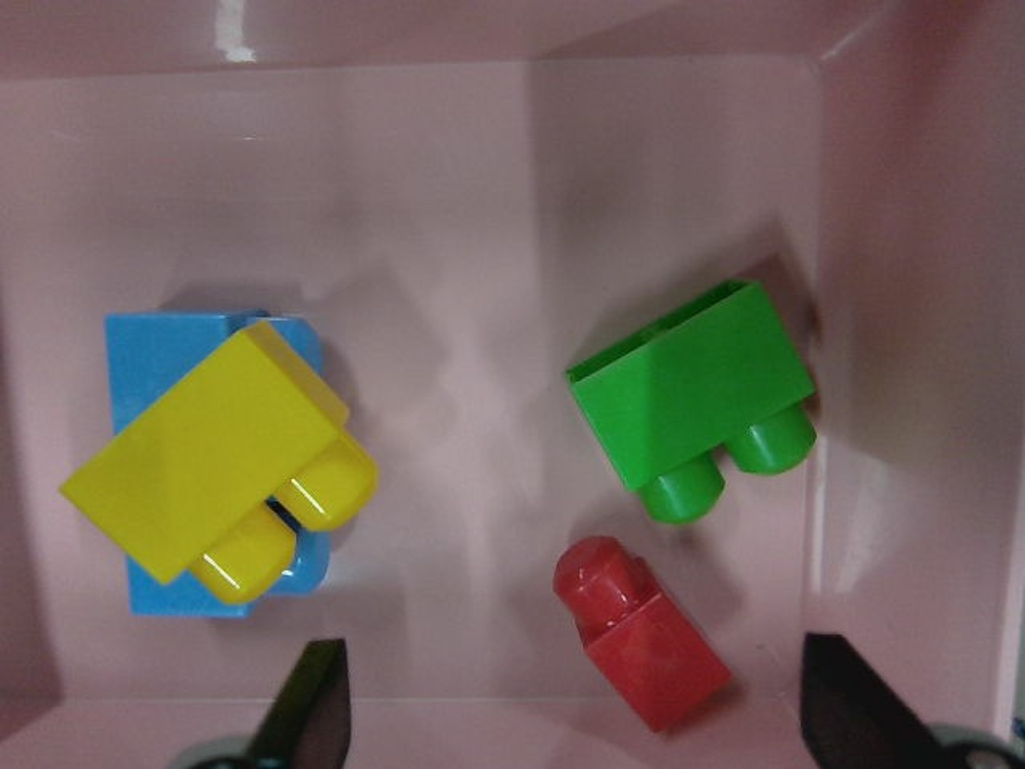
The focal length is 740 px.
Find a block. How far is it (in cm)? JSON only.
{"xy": [713, 375], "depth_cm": 21.7}
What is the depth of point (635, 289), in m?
0.25
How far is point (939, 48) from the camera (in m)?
0.17
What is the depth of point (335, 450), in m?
0.20
